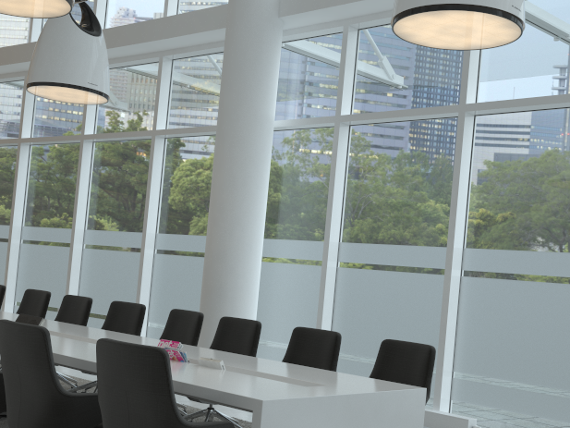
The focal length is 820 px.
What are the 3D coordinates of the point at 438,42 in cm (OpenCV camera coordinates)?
(108, -120, 585)

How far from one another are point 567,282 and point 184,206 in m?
5.38

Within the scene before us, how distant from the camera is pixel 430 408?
26.6 feet

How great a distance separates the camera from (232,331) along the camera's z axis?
6845 mm

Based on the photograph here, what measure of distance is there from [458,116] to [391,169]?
1013 millimetres

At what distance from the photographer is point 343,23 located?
931cm

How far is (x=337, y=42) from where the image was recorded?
955 cm

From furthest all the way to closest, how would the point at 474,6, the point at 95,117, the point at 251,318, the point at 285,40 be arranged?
1. the point at 95,117
2. the point at 285,40
3. the point at 251,318
4. the point at 474,6

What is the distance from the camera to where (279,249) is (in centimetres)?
976

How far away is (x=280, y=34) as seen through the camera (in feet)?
31.2

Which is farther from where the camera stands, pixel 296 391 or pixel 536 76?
pixel 536 76

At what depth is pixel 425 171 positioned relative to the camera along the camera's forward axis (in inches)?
335

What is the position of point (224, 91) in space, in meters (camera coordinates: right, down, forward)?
(-0.69, -1.39, 9.39)

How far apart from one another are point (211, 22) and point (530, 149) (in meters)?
4.43

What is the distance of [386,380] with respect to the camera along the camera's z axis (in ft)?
18.8

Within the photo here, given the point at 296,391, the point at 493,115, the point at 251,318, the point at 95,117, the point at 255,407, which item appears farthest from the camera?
the point at 95,117

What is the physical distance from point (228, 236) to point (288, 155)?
1366mm

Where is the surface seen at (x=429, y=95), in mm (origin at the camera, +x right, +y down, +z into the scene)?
(1499, -1225, 8597)

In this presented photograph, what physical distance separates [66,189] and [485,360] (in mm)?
7411

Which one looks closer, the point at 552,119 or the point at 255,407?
the point at 255,407

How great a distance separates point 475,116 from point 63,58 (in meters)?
4.22

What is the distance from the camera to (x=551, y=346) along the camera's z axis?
7.31 metres

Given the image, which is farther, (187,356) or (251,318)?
(251,318)
